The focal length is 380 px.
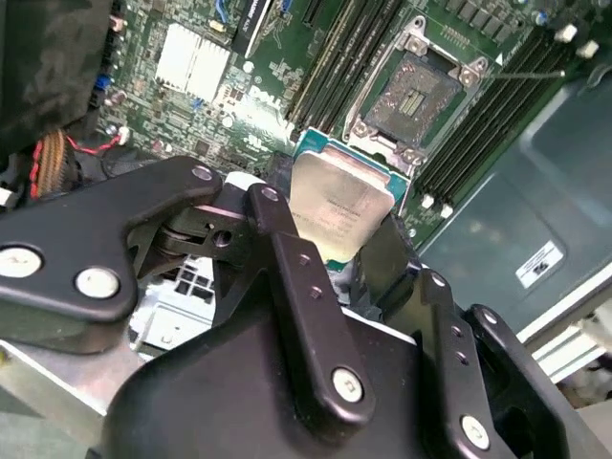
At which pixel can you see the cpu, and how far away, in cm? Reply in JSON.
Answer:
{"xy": [339, 205], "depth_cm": 14.7}

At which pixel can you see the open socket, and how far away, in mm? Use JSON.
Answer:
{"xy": [413, 96], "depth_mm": 287}

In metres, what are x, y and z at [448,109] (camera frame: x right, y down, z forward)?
(0.111, -0.091, 0.292)

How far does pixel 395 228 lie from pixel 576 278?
0.440 feet

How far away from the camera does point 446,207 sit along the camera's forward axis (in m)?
0.326

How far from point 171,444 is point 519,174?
0.306m

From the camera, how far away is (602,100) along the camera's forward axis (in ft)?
0.812

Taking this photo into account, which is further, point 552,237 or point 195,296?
point 195,296

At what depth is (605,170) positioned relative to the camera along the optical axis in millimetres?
222

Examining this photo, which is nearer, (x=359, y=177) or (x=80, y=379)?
(x=80, y=379)

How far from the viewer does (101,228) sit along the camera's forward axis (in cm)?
7.0

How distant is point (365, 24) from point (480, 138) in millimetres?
127

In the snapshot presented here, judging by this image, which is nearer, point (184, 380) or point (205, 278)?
point (184, 380)

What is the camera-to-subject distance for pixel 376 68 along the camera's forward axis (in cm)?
27.7

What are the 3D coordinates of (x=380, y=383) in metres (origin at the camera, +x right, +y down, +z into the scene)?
(0.015, 0.031, 0.074)

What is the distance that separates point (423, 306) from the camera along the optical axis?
10.3 cm

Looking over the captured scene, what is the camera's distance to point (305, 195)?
0.145 metres

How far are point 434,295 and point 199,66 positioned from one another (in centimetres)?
24.4

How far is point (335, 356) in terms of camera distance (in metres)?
0.065
